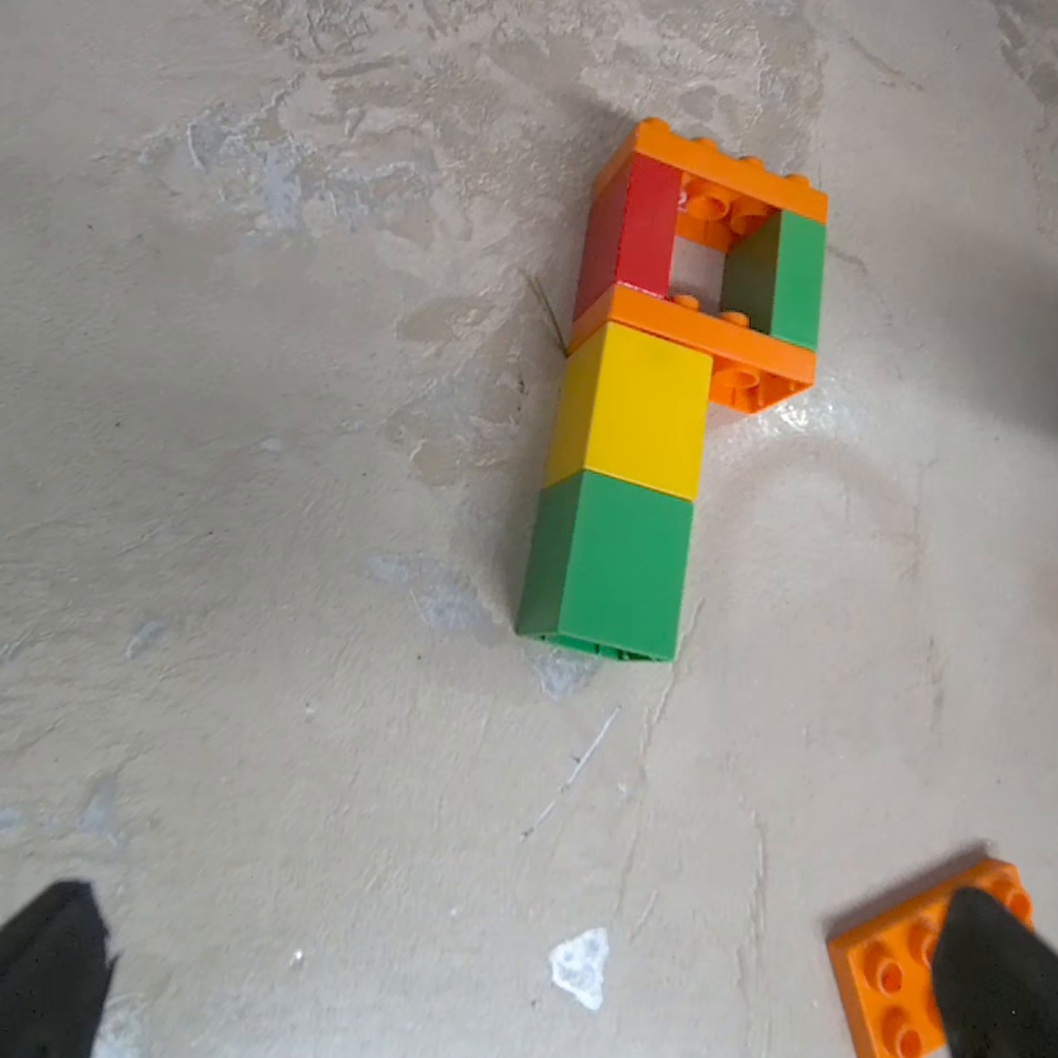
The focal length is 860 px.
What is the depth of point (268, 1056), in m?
0.193
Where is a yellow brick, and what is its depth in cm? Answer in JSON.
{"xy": [637, 383], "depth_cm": 22.3}
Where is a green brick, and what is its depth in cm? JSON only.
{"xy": [612, 530], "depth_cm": 21.2}
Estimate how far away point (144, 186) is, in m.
0.227
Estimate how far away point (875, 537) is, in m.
0.272
